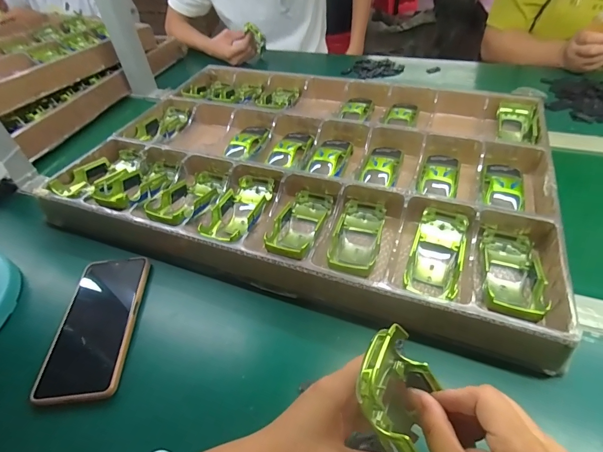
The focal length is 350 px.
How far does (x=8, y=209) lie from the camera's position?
557 mm

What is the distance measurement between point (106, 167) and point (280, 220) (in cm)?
32.4

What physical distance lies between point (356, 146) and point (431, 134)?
0.388 ft

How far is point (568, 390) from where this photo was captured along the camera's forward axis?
306 millimetres

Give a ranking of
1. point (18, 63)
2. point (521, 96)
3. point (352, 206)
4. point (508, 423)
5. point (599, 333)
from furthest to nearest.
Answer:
point (18, 63) → point (521, 96) → point (352, 206) → point (599, 333) → point (508, 423)

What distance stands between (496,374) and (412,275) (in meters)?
0.120

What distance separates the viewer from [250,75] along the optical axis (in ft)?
2.401

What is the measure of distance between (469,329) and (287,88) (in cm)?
57.6

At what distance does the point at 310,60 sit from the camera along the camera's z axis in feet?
3.270

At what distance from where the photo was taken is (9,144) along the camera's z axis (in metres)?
0.528

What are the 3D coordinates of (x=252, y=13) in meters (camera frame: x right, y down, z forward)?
(-0.134, -0.579, 0.946)

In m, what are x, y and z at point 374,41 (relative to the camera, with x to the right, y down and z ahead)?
(0.354, -0.900, 1.697)

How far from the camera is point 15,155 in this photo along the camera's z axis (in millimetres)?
537

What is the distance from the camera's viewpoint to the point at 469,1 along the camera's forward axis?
1.827m

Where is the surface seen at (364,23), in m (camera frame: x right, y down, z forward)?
(0.183, -0.589, 1.013)

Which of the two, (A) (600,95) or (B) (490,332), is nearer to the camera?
(B) (490,332)

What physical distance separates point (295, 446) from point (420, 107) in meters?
0.584

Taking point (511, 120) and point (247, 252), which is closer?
point (247, 252)

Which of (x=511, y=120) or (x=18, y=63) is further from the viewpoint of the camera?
(x=18, y=63)

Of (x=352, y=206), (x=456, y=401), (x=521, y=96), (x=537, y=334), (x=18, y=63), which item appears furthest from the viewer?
(x=18, y=63)

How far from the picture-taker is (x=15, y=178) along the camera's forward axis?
553 mm

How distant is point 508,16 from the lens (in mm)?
855

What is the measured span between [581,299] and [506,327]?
135mm
